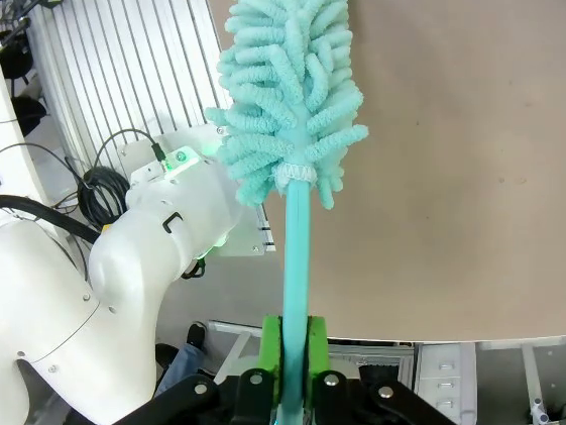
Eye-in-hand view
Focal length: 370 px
* **the duster handle at [297, 262] range from camera:** 5.3 inches.
* **the point at [325, 397]-the point at [247, 15] closer to camera:** The point at [325, 397].
* **Euclidean distance the point at [392, 37] to the duster handle at [297, 262]:** 9.8 inches.
* **more distant of the point at [299, 15] / the point at [392, 37]:** The point at [392, 37].
* **range the point at [299, 15] to the point at [535, 3]:** 9.6 inches.
* **sensor-to-point at [535, 3] distance:** 8.8 inches.
* **sensor-to-point at [357, 36] distance:** 11.9 inches.
